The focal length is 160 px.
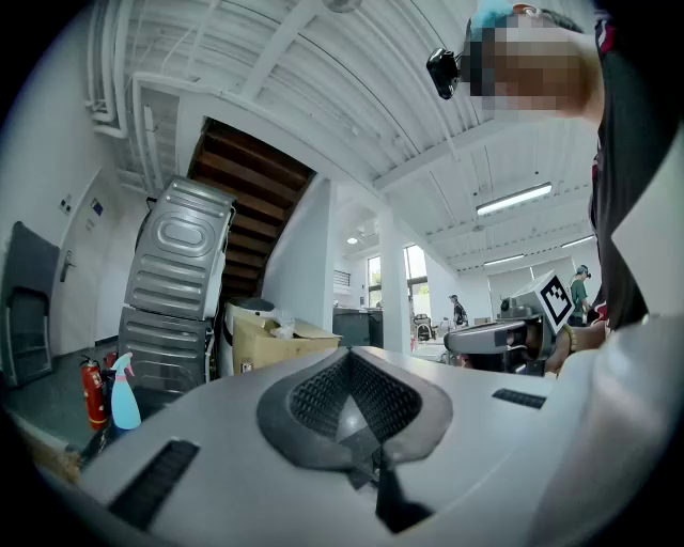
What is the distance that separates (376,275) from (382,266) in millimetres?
2638

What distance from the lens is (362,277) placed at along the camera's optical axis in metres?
4.801

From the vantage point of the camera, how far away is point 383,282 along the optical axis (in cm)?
191.0

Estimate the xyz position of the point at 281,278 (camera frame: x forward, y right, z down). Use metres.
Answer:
(2.008, -0.799, 0.089)

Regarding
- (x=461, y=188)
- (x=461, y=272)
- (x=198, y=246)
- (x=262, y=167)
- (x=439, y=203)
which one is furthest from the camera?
(x=461, y=272)

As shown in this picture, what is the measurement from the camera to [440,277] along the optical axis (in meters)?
5.912

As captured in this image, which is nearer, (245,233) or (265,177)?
(265,177)

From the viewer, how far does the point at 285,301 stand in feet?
5.840

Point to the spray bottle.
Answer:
[124,394]

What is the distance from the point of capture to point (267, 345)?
27.82 inches

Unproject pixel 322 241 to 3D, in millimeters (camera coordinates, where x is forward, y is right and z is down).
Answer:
(1475, -197, -275)

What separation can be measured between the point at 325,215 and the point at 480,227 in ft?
8.273

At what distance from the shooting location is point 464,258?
4299 millimetres

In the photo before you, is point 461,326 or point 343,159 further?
point 461,326

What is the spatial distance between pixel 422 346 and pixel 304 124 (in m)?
2.920

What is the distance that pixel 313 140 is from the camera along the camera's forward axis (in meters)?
1.207

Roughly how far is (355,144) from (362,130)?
176 mm

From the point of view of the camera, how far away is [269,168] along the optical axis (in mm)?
1450
